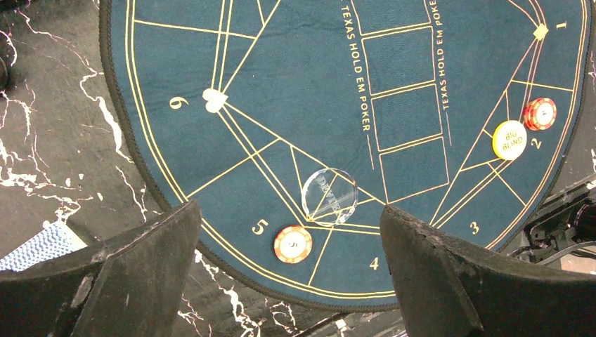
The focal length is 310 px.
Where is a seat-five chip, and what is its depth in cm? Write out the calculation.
Location: (293, 243)
Opposite edges: (273, 244), (312, 244)
Apparent span = 312 - 273 = 39 px
Real span ≈ 4.3 cm
Distance from the camera = focal length * real span / apparent span = 310 * 4.3 / 39 = 34.2 cm
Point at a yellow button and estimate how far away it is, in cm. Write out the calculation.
Location: (509, 138)
Opposite edges: (509, 120), (509, 160)
Apparent span = 160 - 120 = 40 px
Real span ≈ 5.1 cm
Distance from the camera = focal length * real span / apparent span = 310 * 5.1 / 40 = 39.5 cm
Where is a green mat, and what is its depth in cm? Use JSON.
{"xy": [302, 92], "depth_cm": 31.1}
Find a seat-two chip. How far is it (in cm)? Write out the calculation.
Location: (540, 114)
Opposite edges: (540, 97), (540, 130)
Apparent span = 130 - 97 = 33 px
Real span ≈ 4.1 cm
Distance from the camera = focal length * real span / apparent span = 310 * 4.1 / 33 = 38.5 cm
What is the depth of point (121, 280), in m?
0.082
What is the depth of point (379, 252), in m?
0.360
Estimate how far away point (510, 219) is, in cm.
40.9
